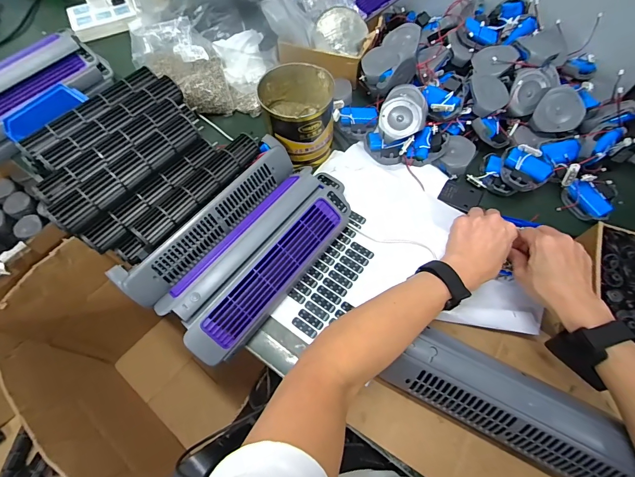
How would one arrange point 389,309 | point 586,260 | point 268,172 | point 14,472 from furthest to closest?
point 14,472 → point 268,172 → point 586,260 → point 389,309

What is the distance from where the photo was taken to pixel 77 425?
698mm

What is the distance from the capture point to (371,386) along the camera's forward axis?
434 mm

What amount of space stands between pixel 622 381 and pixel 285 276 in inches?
15.25

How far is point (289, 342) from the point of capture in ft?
1.547

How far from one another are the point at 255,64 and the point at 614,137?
0.673 m

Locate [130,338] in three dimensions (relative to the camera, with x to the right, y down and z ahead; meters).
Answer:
(-0.575, 0.306, 1.045)

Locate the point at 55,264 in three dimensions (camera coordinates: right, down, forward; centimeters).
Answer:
(-57.0, 5.7, 74.1)

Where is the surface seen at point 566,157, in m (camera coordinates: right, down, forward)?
(0.424, -0.139, 0.579)

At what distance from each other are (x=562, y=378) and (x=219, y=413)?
917 mm

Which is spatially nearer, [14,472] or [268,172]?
[268,172]

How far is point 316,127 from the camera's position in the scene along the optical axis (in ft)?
1.743

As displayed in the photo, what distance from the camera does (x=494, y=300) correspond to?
19.26 inches

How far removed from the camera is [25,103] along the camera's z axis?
58.7 centimetres

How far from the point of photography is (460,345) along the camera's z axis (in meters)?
0.405

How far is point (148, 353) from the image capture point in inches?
41.74

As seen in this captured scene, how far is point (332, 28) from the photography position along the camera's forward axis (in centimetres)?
66.4

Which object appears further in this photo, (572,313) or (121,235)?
(121,235)

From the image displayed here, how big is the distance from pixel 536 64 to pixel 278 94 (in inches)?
17.71

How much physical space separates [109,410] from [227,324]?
0.651 meters

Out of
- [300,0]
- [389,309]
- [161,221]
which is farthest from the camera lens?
[300,0]

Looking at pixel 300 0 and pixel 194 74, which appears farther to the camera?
pixel 300 0

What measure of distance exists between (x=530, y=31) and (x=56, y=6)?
106.2 centimetres
